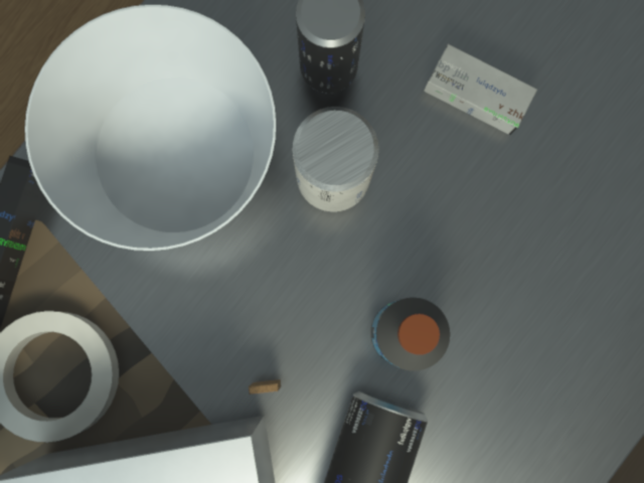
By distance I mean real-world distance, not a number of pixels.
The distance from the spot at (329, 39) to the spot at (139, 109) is 8.5 inches.
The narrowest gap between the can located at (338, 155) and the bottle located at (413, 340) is 3.6 inches.
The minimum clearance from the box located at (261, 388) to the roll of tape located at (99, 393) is 4.7 inches.
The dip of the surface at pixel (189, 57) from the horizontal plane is 76 degrees.
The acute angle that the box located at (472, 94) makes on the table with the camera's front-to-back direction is 63 degrees.
